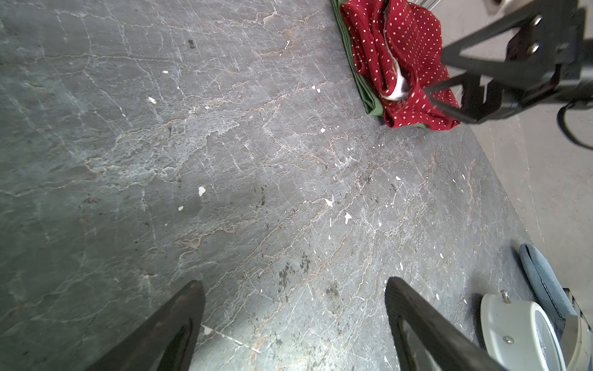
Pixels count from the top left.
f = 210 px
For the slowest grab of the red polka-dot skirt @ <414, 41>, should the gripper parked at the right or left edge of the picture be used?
Left.

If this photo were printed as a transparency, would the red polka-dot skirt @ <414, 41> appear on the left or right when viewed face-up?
Right.

